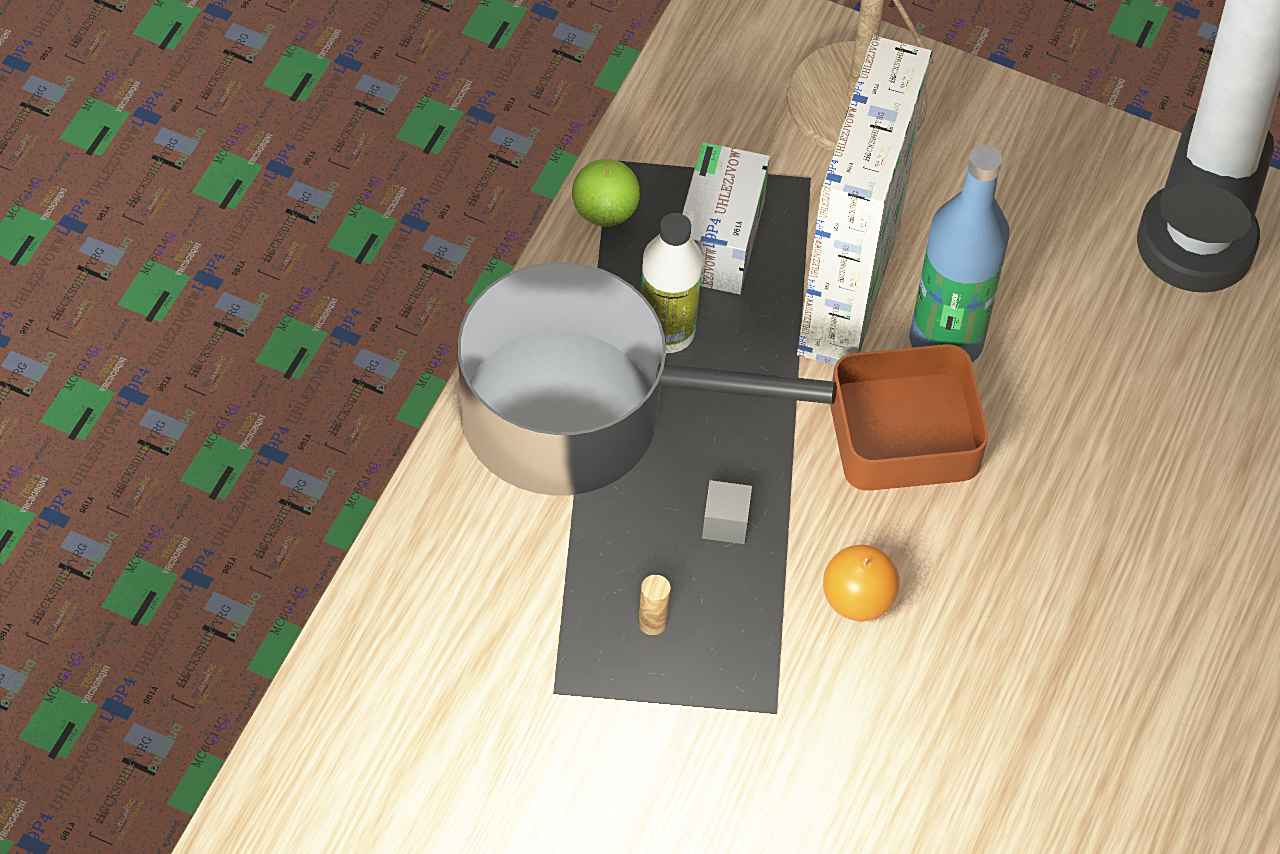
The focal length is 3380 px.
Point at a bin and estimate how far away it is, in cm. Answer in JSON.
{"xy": [908, 417], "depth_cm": 334.9}
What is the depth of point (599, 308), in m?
3.338
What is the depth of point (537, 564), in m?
3.244
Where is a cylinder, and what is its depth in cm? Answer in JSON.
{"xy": [654, 604], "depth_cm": 315.5}
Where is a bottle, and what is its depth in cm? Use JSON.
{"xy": [673, 280], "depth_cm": 327.3}
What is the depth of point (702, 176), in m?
3.402
